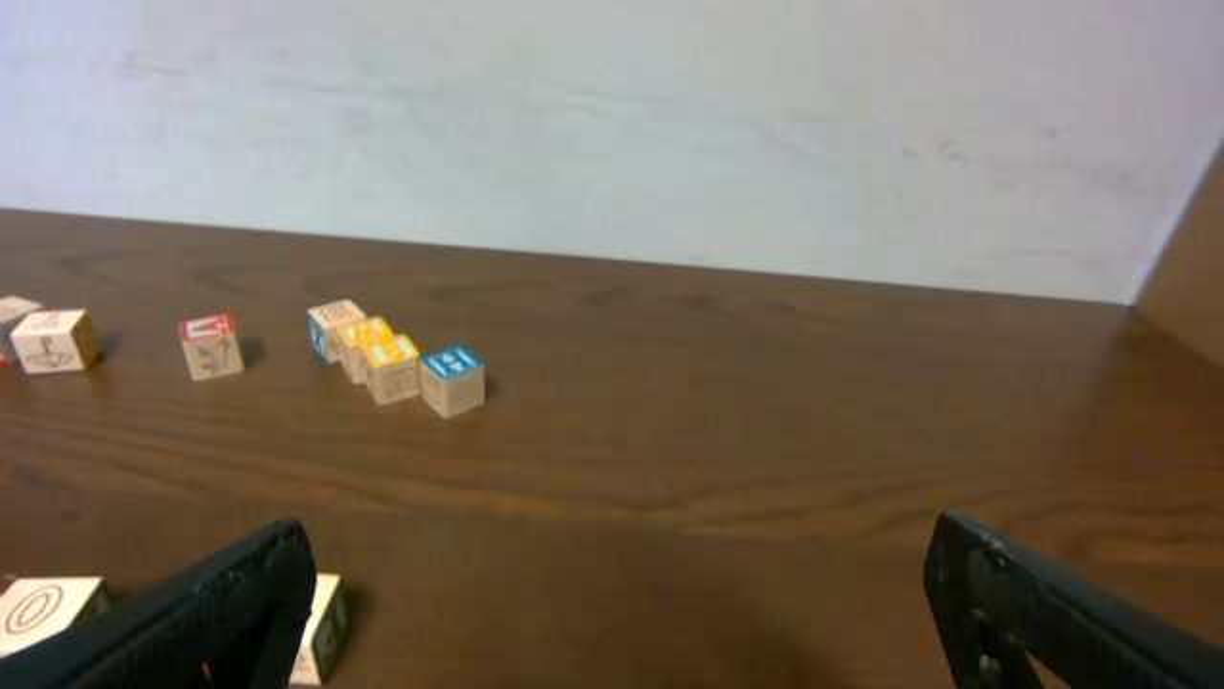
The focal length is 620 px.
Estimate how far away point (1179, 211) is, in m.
0.59
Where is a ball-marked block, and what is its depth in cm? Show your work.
Location: (58, 343)
Endpoints: (53, 310), (58, 371)
Span in pixels = √((58 − 53)² + (371 − 310)²) = 61 px
True span ≈ 3.8 cm
Distance from the camera = focal length × true span ÷ span in pixels = 620 × 3.8 ÷ 61 = 38.6 cm
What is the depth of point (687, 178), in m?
0.58
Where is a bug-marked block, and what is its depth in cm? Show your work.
Location: (452, 366)
Endpoints: (423, 391), (485, 371)
Span in pixels = √((485 − 423)² + (391 − 371)²) = 65 px
True span ≈ 4.0 cm
Distance from the camera = focal length × true span ÷ span in pixels = 620 × 4.0 ÷ 65 = 38.2 cm
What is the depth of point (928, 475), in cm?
38.0
